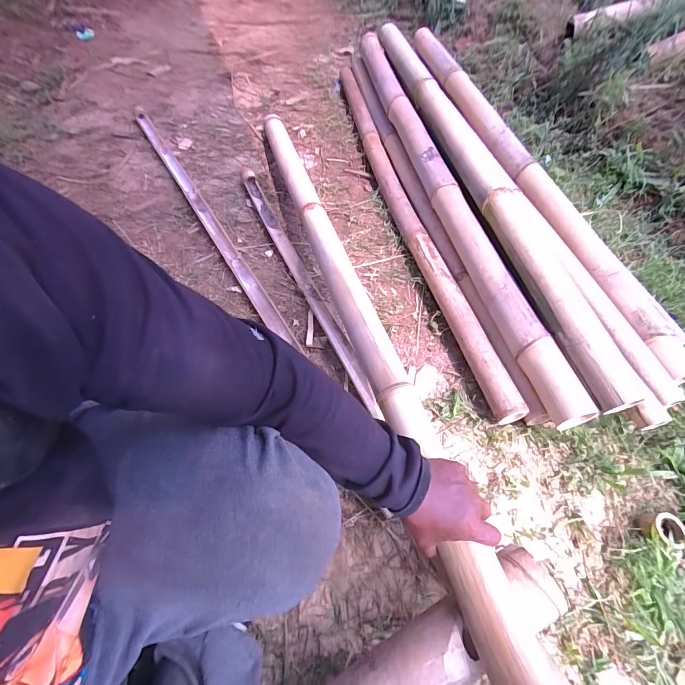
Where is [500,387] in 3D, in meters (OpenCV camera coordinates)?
(0.303, 0.087, 0.668)

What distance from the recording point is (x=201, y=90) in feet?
5.027

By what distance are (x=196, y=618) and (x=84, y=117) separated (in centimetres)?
180.3

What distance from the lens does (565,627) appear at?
0.508 metres

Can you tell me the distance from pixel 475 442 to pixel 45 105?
2020mm

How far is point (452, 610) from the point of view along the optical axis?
417 millimetres

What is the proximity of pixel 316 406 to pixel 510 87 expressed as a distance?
1785mm

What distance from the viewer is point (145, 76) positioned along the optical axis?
64.31 inches

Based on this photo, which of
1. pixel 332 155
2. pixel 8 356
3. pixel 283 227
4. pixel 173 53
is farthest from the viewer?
pixel 173 53

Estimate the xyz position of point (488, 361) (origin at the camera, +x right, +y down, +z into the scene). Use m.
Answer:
(0.290, 0.039, 0.697)

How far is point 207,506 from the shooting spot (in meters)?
0.254

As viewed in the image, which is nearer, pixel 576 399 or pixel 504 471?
pixel 576 399

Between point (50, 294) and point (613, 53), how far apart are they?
168.2 centimetres

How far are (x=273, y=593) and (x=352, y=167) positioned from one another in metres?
1.258

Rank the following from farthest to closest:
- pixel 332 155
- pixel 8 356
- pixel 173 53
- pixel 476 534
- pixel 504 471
pixel 173 53 > pixel 332 155 > pixel 504 471 > pixel 476 534 > pixel 8 356

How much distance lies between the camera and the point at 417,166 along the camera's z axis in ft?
3.393

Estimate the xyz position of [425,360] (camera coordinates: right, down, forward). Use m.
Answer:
(0.187, 0.041, 0.786)

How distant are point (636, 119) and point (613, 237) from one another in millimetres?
513

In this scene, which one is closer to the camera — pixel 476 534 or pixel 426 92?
pixel 476 534

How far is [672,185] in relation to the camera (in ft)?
3.326

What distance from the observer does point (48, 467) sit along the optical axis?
0.197 meters

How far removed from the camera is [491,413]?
2.309ft

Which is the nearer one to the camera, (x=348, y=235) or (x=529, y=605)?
(x=529, y=605)
